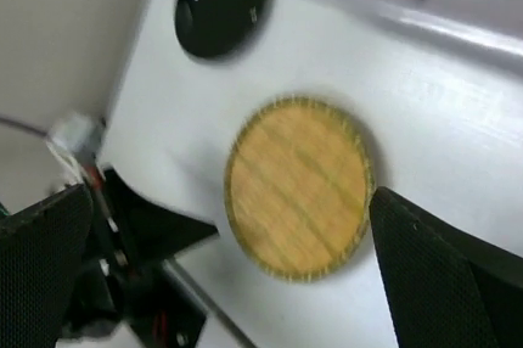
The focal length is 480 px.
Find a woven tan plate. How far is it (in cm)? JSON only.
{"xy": [298, 183], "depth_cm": 47.2}
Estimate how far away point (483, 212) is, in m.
0.361
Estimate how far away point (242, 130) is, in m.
0.515
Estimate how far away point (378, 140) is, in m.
0.426
